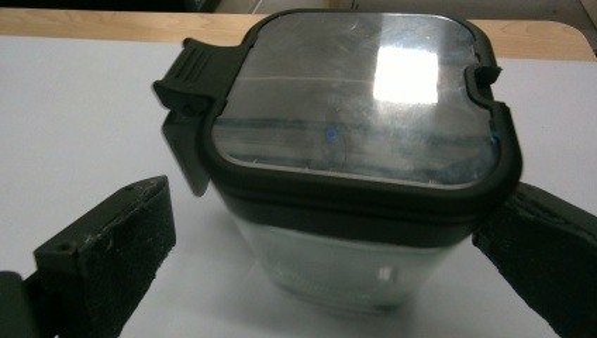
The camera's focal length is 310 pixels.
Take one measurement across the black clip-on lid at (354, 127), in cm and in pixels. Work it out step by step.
True size ~ 9.8 cm
Endpoints: (166, 119), (514, 134)
Apparent size = sqrt((514 - 166)**2 + (134 - 119)**2) = 348 px
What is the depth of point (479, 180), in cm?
6.1
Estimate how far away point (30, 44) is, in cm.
28.9
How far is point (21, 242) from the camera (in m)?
0.161
